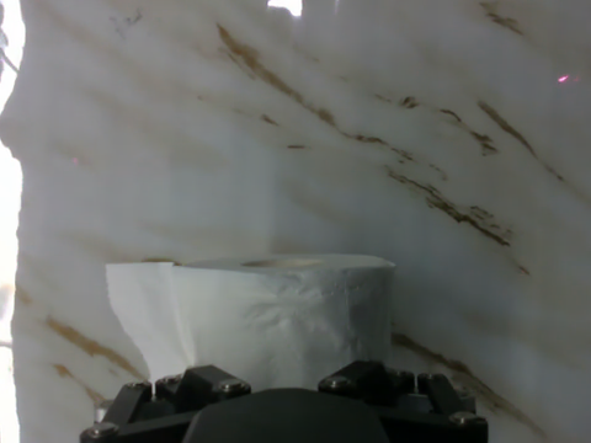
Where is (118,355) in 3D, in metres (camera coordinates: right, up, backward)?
(-0.115, -0.087, -0.365)

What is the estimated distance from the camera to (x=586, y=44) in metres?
0.348

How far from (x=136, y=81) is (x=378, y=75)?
15.5 centimetres

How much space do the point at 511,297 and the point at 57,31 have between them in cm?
33.7

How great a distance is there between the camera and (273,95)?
355 millimetres

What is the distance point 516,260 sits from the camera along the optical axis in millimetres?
355

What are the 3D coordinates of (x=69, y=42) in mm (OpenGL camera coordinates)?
(-145, 115, -358)

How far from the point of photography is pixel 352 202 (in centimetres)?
35.6

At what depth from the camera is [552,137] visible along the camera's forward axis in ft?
1.151

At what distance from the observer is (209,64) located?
0.356 metres

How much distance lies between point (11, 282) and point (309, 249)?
19.6 cm

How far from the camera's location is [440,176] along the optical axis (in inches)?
13.93

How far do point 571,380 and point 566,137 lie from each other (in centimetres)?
15.5

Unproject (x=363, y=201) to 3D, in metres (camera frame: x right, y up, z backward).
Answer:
(0.044, 0.013, -0.356)

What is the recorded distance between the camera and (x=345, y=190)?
35.6 cm

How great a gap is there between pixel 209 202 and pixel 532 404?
0.244m

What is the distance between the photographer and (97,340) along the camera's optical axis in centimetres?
36.5

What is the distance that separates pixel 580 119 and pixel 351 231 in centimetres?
15.9
